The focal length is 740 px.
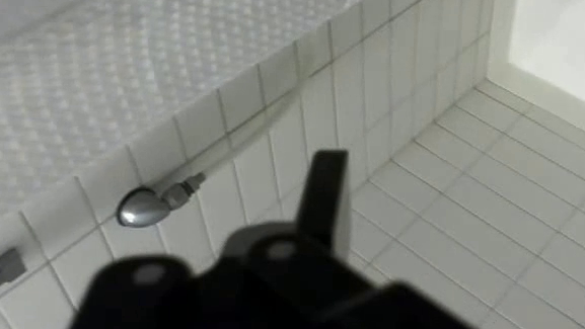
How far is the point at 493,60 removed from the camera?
5.749 ft

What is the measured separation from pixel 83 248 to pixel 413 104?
0.78 metres

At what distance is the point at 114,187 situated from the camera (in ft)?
3.34

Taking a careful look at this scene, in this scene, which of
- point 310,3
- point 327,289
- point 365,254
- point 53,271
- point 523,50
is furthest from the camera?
point 523,50

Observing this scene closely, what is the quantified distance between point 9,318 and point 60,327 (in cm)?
8.9

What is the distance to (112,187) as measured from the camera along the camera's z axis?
101.5 centimetres

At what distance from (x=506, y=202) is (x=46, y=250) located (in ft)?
2.97

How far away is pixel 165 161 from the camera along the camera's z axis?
42.11 inches

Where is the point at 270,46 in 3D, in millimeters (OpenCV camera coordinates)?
(-13, -75, 473)

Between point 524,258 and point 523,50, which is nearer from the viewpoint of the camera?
point 524,258

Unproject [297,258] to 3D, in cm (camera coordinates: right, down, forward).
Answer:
(0.1, 1.4, 11.6)

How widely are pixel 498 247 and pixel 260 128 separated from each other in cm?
55.8

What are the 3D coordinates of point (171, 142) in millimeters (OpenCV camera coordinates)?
(-160, -32, 1054)

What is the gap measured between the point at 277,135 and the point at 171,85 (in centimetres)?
81.7

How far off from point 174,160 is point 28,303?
250 mm

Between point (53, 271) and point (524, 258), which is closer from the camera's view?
point (53, 271)

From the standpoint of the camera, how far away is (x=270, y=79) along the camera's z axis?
115.3 cm

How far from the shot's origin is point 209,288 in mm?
119

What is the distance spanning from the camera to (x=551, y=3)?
5.109 ft

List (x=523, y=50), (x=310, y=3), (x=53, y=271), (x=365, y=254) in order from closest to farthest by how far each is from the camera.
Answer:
(x=310, y=3)
(x=53, y=271)
(x=365, y=254)
(x=523, y=50)

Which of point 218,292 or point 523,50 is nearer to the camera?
point 218,292

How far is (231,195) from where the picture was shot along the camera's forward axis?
1234 millimetres

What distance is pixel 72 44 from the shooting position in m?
0.37
